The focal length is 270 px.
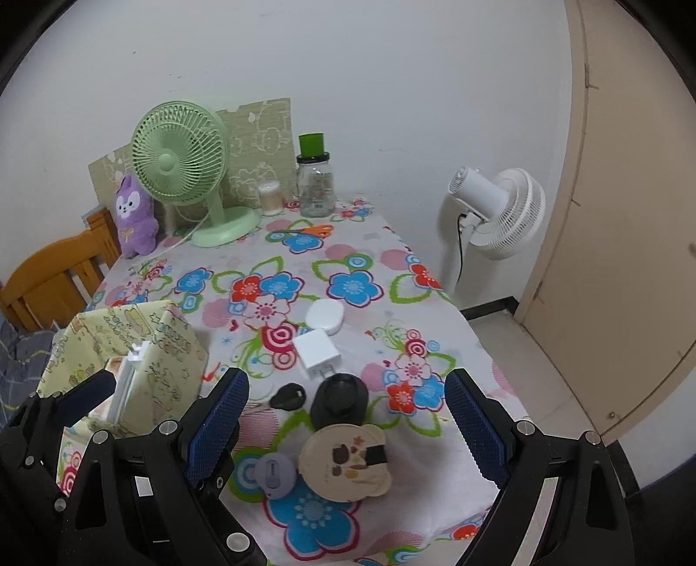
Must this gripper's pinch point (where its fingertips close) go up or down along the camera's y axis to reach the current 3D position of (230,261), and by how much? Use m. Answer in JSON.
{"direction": "up", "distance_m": 0.104}

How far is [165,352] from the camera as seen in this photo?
8.20 inches

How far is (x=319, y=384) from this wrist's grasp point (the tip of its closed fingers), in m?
0.155

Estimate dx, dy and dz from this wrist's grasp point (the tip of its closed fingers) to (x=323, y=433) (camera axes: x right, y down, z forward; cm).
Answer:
(-2.0, 8.4, 8.8)

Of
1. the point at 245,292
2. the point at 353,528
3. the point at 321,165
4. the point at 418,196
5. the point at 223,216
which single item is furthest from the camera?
the point at 418,196

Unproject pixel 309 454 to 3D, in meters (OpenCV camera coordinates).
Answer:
(-0.031, 0.136, 0.203)

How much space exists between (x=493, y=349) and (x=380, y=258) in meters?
1.002

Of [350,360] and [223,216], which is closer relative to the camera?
[350,360]

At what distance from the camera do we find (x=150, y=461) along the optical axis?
0.161 feet

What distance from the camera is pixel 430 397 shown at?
0.824 feet

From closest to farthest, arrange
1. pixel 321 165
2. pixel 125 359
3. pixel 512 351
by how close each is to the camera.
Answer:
pixel 125 359, pixel 321 165, pixel 512 351

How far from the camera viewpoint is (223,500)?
17.3 centimetres

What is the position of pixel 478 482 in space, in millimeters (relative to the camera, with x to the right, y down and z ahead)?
(120, 165, 176)

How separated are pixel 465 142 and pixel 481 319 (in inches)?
36.40

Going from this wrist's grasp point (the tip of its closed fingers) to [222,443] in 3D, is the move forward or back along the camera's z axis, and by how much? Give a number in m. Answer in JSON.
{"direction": "back", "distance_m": 0.052}

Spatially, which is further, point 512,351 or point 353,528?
point 512,351

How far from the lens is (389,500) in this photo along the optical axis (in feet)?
0.581

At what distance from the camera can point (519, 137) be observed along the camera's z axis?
0.661 meters

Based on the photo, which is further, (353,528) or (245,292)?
(245,292)

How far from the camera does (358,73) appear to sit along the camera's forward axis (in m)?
0.488

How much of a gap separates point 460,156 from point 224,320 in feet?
2.573

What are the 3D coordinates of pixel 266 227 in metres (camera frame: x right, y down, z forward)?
(-0.175, -0.156, 0.559)

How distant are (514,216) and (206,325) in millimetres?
705

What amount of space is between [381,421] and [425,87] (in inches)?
30.28

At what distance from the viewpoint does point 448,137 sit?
2.113ft

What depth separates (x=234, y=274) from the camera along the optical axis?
43.2 centimetres

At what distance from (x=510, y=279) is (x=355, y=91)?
1.083 m
